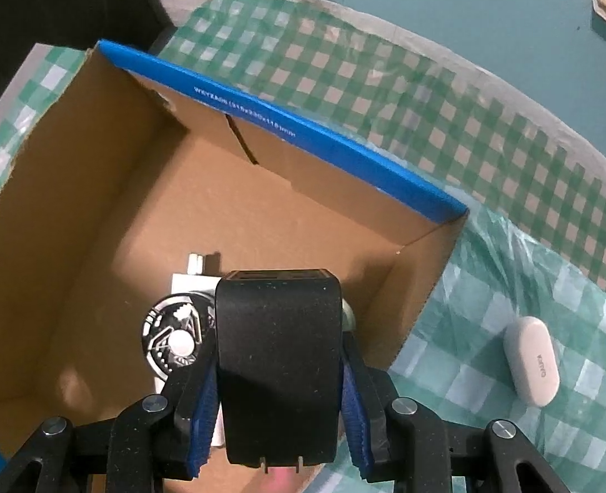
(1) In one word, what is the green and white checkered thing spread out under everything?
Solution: Tablecloth
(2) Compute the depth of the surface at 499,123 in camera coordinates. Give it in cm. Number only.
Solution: 58.4
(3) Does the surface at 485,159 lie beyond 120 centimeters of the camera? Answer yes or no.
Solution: No
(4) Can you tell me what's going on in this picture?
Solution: A gripper holds a black power adapter over an open box with a few items inside, on a table with a green and white checkered cover, while a small white oval case sits to the right.
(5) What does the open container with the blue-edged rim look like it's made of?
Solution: Brown cardboard
